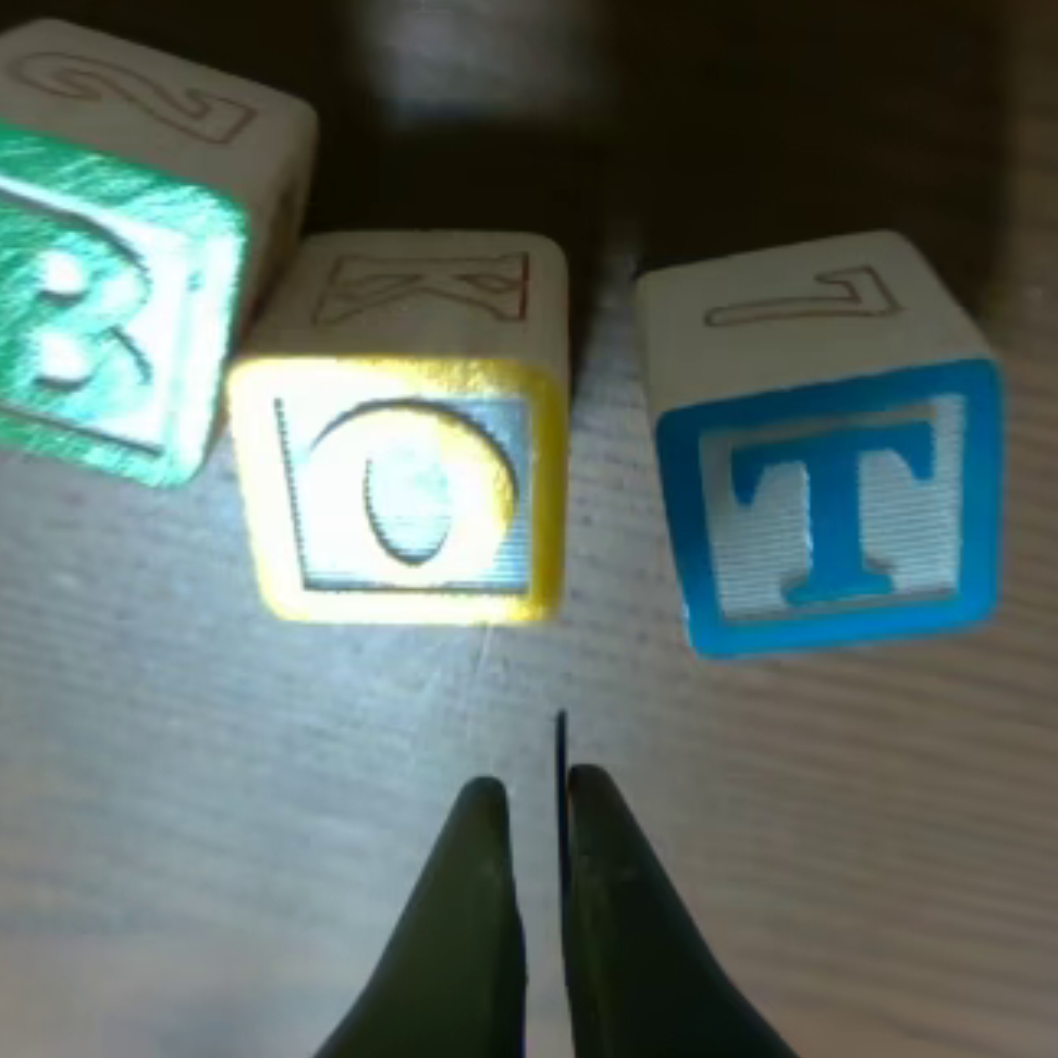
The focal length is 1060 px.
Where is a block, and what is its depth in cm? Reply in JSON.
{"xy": [821, 373], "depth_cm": 9.3}
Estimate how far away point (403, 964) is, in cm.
6.4
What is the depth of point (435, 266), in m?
0.109
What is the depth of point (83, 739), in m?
0.164
